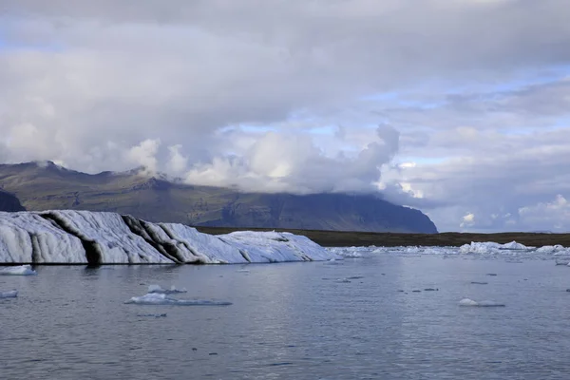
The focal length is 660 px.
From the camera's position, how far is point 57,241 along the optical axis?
1582 inches

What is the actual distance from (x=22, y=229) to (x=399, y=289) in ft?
76.9

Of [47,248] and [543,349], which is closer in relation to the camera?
[543,349]

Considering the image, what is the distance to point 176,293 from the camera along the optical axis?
24.6 metres

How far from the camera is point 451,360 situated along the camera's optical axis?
13.1m

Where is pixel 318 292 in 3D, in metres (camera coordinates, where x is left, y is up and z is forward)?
(-1.36, -4.11, 26.39)

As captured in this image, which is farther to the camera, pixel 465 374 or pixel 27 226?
pixel 27 226

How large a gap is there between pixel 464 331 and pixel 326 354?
4.85m

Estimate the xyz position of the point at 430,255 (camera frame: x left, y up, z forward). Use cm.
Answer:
(-1763, -787, 7925)

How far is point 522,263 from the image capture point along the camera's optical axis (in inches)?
2122

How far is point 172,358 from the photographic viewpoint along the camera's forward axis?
1293cm

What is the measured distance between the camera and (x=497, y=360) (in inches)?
514

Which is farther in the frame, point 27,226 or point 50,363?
point 27,226

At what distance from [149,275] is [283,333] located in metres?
19.1

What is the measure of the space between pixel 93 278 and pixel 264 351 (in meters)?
18.7

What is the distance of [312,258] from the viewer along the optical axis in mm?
57469

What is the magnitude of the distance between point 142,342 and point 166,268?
90.0 feet

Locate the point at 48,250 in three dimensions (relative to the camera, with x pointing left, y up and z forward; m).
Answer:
(14.28, -3.65, 39.66)

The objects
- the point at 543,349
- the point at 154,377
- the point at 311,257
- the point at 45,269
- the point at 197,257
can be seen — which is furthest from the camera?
the point at 311,257

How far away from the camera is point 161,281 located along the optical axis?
3005 cm

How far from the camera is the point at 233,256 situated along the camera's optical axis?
48.9 m

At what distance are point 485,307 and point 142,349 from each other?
489 inches

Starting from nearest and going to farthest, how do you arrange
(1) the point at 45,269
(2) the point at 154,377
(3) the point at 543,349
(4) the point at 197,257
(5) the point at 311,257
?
1. (2) the point at 154,377
2. (3) the point at 543,349
3. (1) the point at 45,269
4. (4) the point at 197,257
5. (5) the point at 311,257
